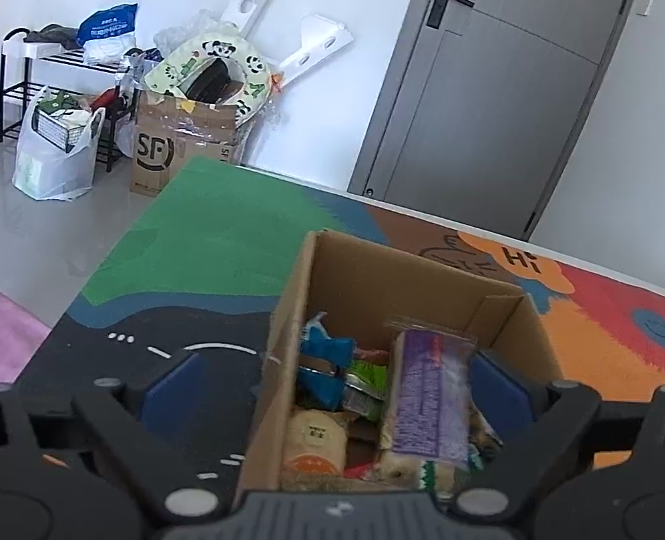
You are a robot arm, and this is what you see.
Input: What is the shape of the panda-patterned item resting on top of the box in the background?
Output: The panda-patterned item is shaped like a ring.
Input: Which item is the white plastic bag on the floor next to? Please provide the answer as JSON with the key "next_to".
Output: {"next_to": "black metal rack"}
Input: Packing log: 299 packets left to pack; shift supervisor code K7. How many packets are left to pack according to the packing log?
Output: There are 299 packets left to pack.
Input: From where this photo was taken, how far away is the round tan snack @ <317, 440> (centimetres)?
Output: 25.0
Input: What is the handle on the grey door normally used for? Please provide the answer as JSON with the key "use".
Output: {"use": "opening and closing the door"}
